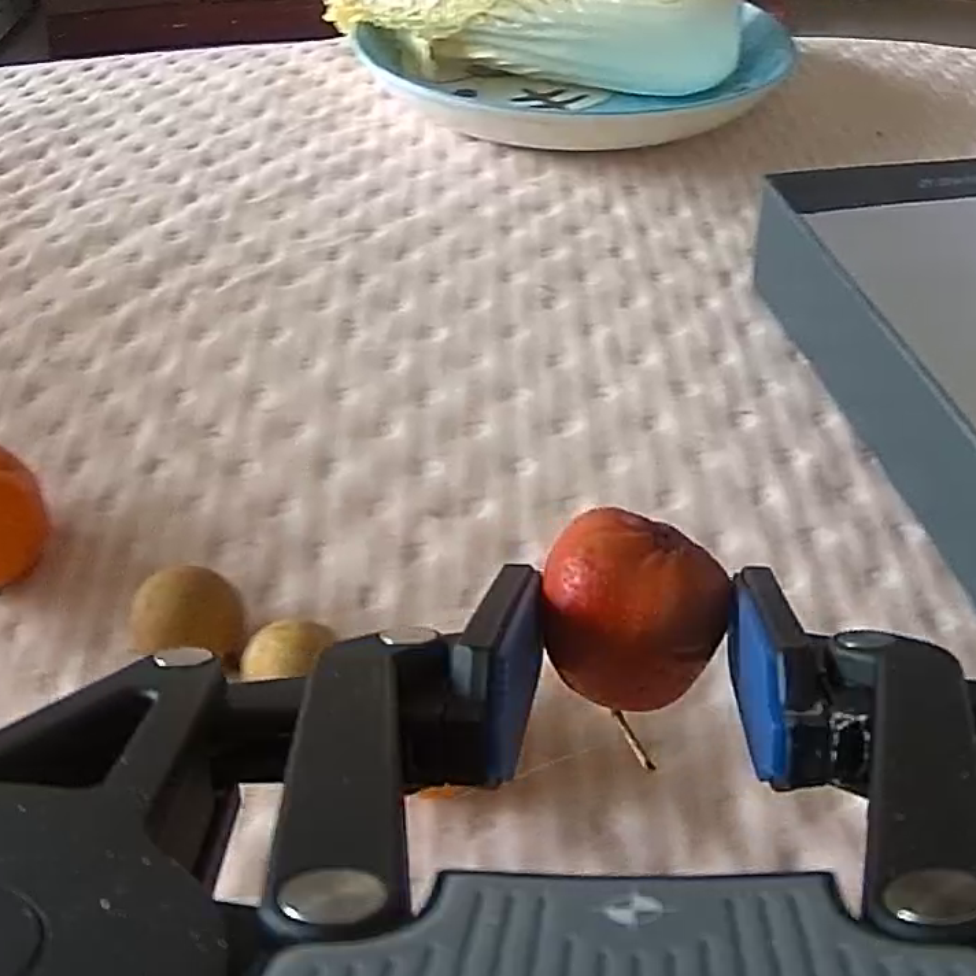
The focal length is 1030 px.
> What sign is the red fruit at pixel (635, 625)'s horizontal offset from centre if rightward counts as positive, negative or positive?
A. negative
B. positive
B
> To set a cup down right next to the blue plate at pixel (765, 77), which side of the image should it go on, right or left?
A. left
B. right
B
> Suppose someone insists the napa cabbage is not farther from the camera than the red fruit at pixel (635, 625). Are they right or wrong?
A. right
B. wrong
B
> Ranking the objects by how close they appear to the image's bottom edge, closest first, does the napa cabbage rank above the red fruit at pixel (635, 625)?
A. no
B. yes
A
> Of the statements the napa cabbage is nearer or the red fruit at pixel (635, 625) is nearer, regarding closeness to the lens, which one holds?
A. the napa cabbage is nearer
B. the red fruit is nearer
B
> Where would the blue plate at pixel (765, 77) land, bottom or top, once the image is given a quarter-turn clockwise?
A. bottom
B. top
A
